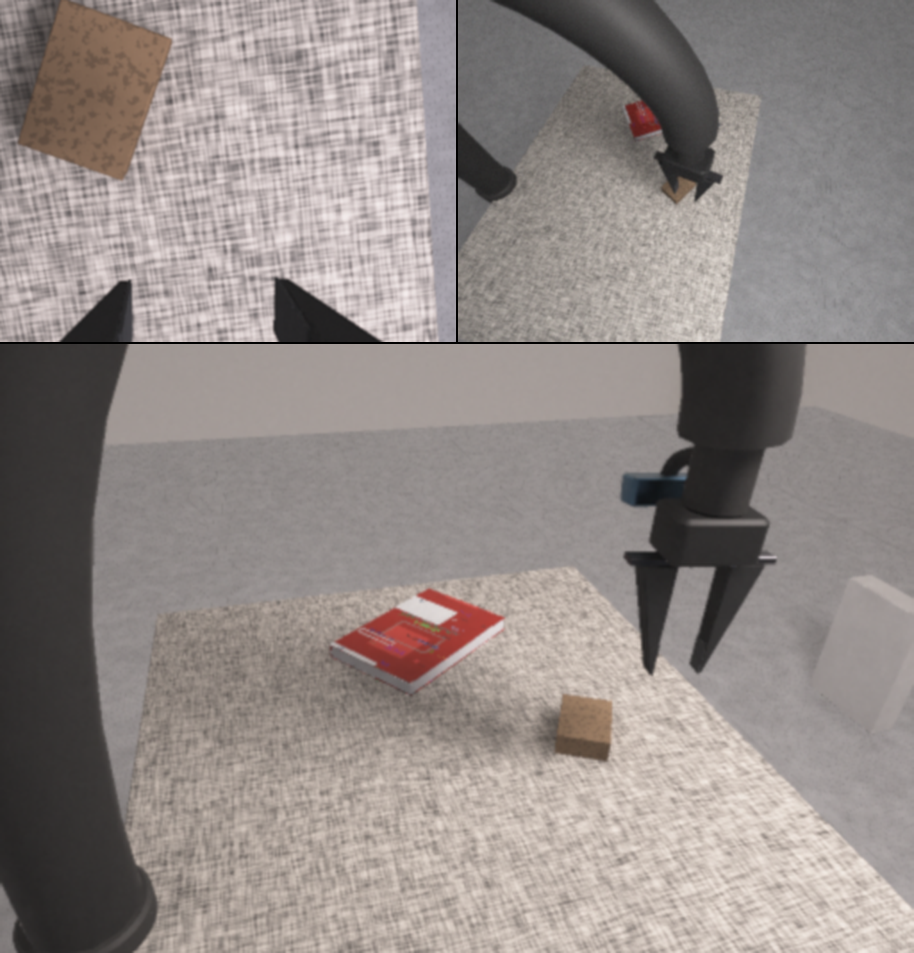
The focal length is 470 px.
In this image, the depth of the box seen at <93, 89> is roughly 207 mm.
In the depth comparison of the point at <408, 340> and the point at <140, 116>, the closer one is the point at <140, 116>.
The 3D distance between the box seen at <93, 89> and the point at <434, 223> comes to 1185 mm.
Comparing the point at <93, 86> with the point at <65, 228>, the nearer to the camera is the point at <93, 86>.
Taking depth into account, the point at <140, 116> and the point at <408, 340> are 190 mm apart.
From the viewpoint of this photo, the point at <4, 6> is 219 mm away.
